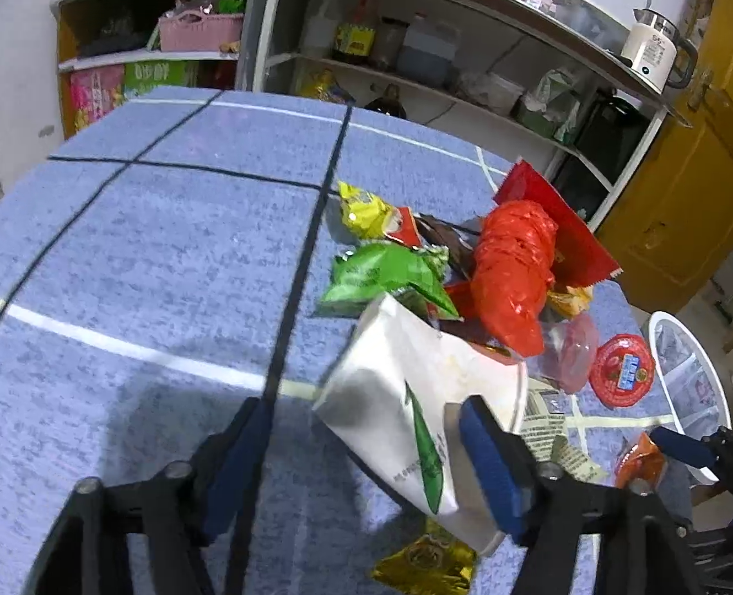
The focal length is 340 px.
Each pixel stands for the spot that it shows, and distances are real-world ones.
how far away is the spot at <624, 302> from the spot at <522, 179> about 18.9cm
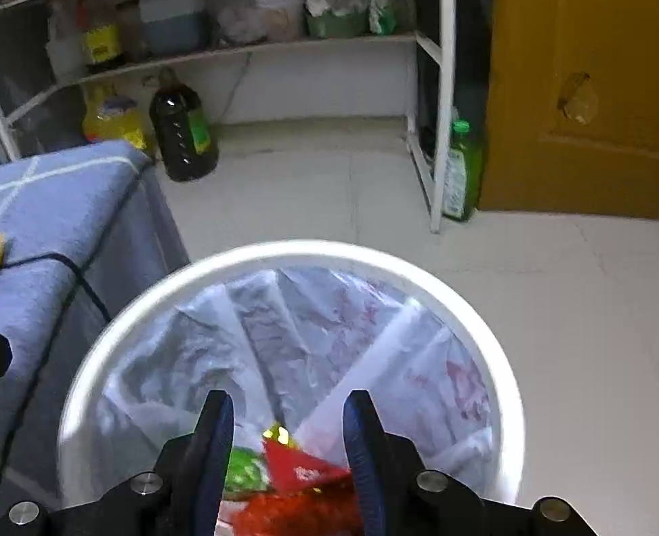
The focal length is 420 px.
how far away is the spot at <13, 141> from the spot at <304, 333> about 96.0cm
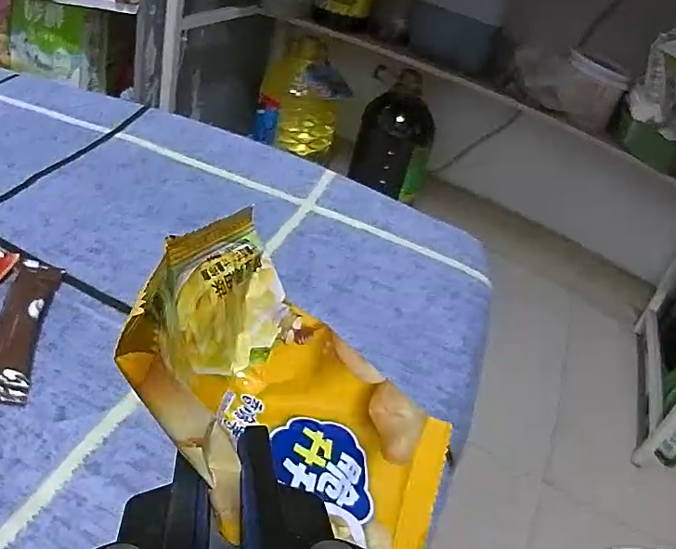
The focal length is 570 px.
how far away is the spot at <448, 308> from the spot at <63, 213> about 24.2cm
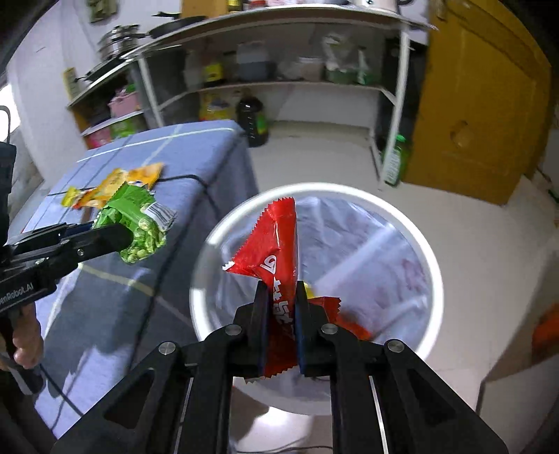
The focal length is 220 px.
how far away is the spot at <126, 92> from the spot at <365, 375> about 117.3cm
